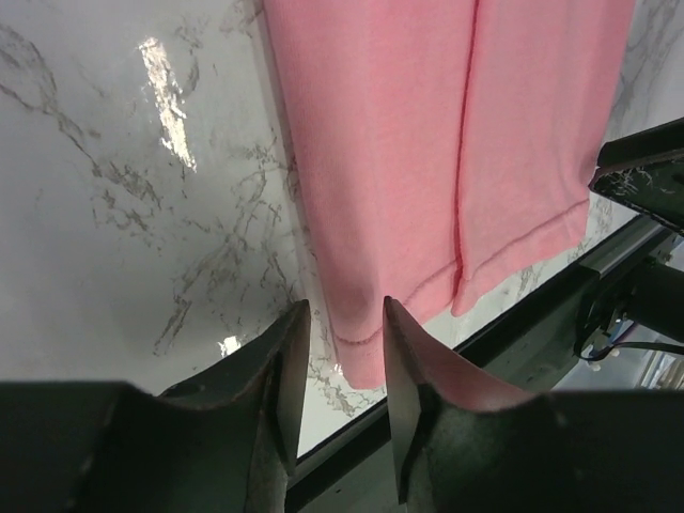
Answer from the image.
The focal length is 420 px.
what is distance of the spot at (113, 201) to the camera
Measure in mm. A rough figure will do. 98
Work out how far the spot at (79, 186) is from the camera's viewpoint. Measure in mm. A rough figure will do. 92
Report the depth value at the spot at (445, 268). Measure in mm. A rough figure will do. 190
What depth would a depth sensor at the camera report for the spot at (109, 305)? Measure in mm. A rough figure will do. 107
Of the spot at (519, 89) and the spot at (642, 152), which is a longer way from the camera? spot at (642, 152)
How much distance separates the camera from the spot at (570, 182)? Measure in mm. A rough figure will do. 230
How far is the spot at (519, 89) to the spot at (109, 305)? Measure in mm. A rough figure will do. 170
